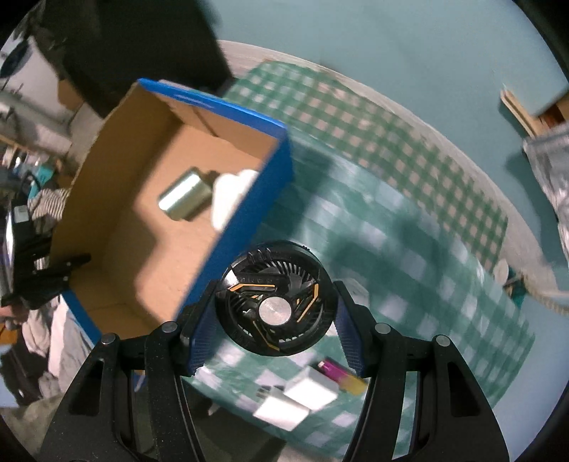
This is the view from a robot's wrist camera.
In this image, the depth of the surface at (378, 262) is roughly 0.24m.
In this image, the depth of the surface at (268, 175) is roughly 0.18m.
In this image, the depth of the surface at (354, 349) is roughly 0.07m.
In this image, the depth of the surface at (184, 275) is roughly 0.27m.
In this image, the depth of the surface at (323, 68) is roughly 0.59m.
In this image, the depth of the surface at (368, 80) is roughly 0.53m.
